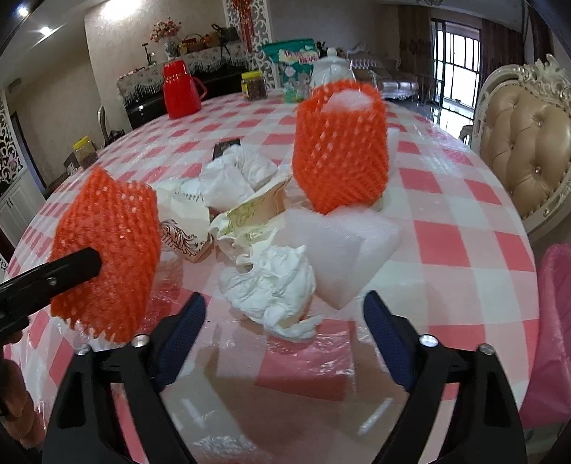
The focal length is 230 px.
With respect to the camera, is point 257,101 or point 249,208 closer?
point 249,208

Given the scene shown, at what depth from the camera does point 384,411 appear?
0.307ft

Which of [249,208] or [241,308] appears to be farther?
[249,208]

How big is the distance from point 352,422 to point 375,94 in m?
0.204

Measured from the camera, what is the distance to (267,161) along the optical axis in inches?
8.93

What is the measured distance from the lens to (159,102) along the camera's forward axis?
1.808 m

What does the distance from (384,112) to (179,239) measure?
0.188 meters

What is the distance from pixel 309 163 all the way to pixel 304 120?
34 mm

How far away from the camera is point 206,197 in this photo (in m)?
0.199

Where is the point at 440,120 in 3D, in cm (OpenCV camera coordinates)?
(284.6, -207.8, 304.3)

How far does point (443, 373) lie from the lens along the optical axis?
1.89 inches

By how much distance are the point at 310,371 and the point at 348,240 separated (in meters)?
0.085

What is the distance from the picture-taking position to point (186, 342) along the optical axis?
0.084 m

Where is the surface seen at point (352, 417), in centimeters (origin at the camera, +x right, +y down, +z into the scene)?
(4.0, 11.0, 9.5)

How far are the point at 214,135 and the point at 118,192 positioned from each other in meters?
0.403

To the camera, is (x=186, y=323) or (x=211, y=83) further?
(x=211, y=83)

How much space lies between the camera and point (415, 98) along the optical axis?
12.259 ft

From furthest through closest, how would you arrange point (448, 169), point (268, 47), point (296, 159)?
point (268, 47) > point (448, 169) > point (296, 159)

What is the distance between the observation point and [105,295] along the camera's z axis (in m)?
0.104

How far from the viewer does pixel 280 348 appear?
135 mm

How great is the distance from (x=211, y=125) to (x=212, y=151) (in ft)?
0.708

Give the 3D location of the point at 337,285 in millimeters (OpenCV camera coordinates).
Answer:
(33, 34, 138)

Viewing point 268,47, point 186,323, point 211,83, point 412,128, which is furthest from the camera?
point 211,83
